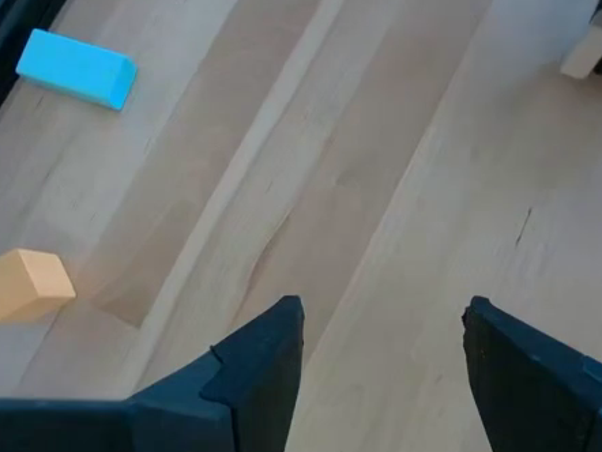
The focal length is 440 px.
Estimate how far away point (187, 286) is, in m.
0.252
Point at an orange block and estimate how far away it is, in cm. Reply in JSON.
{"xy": [25, 285], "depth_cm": 22.5}
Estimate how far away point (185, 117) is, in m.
0.266
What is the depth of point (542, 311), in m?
0.242
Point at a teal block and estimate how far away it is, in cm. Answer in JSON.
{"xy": [75, 68], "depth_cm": 25.8}
